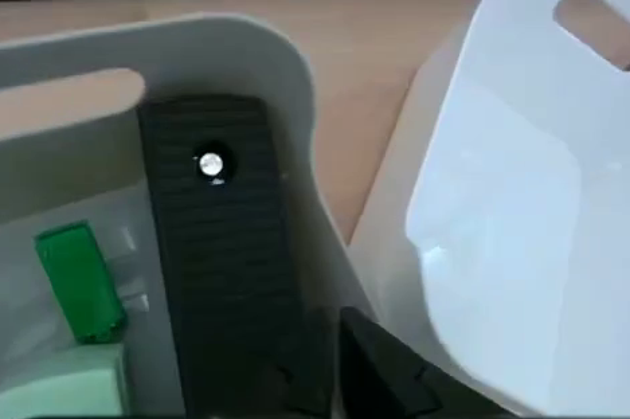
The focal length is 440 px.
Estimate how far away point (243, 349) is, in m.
0.117
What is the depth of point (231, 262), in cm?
11.8
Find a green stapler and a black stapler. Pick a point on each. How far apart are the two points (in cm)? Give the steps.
Green stapler: pixel (79, 278), depth ≈ 13.7 cm
Black stapler: pixel (219, 255), depth ≈ 11.8 cm
Offset across the image ≈ 4.8 cm
Depth offset = 13.7 - 11.8 = 1.9 cm
Total distance = √(offset across the image² + depth offset²) = √(4.8² + 1.9²) = 5.2 cm
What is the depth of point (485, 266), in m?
0.224
